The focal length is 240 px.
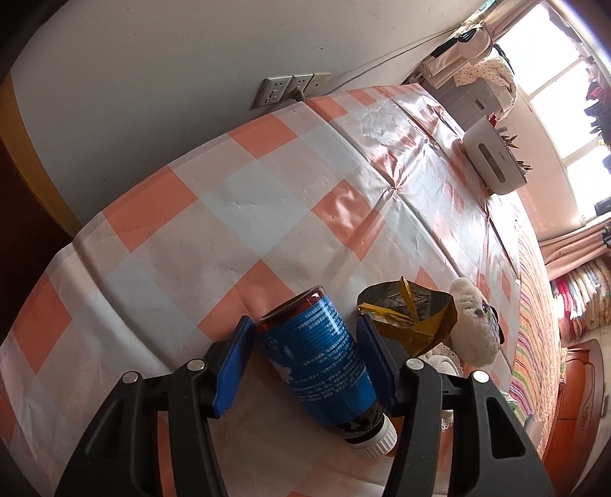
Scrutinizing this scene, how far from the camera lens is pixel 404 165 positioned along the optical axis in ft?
0.868

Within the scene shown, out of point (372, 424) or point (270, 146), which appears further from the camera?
point (270, 146)

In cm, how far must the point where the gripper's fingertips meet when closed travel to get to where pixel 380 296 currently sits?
4.6

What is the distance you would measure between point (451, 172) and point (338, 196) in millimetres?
308

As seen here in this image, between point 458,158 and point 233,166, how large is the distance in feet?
1.619

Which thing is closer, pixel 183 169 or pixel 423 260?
pixel 183 169

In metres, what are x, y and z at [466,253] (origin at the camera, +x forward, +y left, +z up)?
(0.273, -0.226, 0.008)

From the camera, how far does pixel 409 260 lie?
20.6cm

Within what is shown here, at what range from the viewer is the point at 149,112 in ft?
0.800

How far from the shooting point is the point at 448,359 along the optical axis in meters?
0.147

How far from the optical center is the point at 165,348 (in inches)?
3.99

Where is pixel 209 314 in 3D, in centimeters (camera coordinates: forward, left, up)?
(11.8, 5.3, -3.0)

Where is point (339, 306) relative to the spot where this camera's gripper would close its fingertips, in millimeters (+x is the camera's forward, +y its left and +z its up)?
(26, -23, 3)

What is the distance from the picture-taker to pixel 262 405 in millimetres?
114

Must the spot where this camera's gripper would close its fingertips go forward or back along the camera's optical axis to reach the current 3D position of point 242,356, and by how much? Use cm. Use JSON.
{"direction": "back", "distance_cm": 3.4}

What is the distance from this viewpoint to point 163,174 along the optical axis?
0.129 m

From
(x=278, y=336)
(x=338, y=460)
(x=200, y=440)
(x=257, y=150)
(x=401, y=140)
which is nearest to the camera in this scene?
(x=200, y=440)

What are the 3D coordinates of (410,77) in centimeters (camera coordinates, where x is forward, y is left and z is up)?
(104.5, -66.6, 115.6)

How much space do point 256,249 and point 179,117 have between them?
1.132 feet

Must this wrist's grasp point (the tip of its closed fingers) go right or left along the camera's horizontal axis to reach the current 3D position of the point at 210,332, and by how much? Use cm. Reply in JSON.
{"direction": "left", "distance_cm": 5.1}

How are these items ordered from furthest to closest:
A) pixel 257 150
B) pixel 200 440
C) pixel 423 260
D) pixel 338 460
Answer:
pixel 423 260
pixel 257 150
pixel 338 460
pixel 200 440

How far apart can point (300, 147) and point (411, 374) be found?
188mm

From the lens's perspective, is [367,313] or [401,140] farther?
[401,140]

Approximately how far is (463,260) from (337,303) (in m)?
0.221

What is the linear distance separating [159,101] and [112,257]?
297mm

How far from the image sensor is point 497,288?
30.5 centimetres

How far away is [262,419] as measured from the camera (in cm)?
11.0
